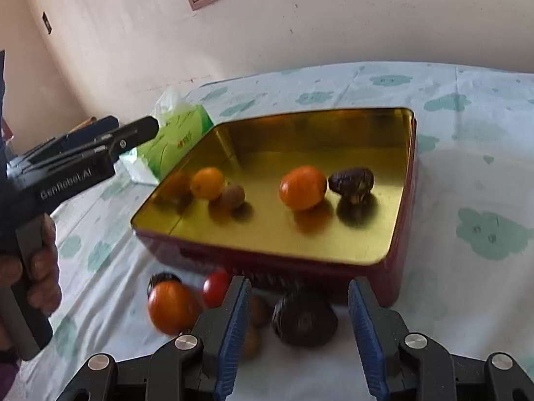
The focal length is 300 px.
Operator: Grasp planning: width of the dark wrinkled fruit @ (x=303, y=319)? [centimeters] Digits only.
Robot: 3.6
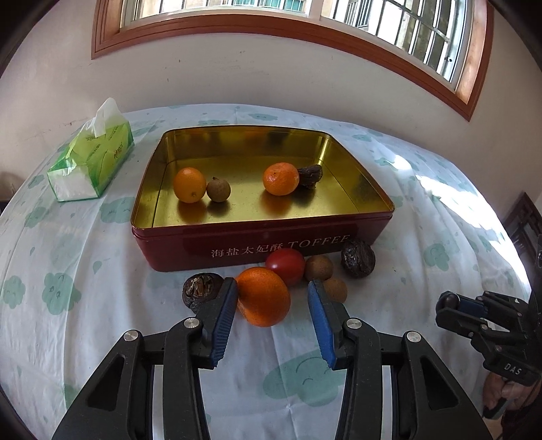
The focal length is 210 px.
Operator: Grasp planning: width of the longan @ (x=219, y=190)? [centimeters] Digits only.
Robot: 2.6
